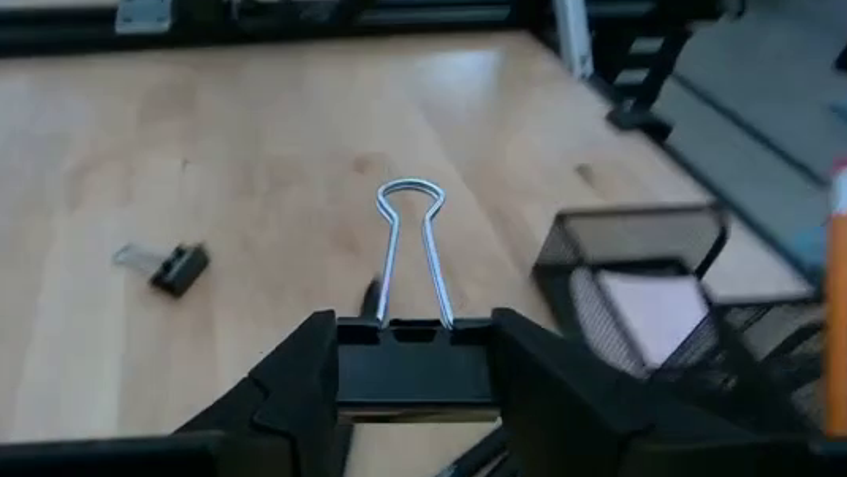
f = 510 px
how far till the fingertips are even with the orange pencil Roughly 6.7 centimeters.
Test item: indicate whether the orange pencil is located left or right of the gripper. Easy: right.
